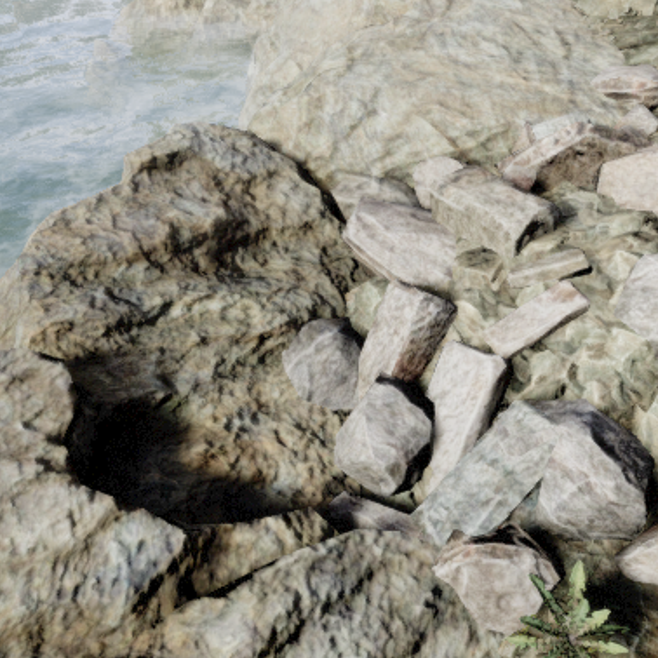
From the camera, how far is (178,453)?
2728mm

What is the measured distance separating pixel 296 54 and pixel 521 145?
12.9 ft

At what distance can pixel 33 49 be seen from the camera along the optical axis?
539 inches

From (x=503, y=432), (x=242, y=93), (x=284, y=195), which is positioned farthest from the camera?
(x=242, y=93)

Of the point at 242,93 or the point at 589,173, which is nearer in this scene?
the point at 589,173

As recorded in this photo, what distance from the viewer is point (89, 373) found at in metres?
2.79

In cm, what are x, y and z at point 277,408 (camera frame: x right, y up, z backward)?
(-28, -40, -296)

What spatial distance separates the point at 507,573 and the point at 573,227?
1768 millimetres

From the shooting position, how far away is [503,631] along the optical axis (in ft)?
7.67

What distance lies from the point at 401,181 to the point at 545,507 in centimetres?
241

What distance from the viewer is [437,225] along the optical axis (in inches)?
132

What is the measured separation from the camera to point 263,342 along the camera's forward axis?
10.1 ft

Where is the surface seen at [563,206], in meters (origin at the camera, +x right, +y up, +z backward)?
(1.29, 0.70, -3.10)

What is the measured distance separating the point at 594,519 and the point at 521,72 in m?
3.32

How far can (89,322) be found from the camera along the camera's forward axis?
2.88 meters

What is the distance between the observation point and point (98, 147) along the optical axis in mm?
9976

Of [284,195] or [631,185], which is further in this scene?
[284,195]

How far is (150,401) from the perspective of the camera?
9.04 feet

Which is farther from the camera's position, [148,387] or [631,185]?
[631,185]

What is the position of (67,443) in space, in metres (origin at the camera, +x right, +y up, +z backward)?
(-1.14, -0.48, -2.42)

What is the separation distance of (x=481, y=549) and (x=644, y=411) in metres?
0.93

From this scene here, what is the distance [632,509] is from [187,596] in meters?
1.72

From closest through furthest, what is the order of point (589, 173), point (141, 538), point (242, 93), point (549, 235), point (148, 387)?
point (141, 538)
point (148, 387)
point (549, 235)
point (589, 173)
point (242, 93)
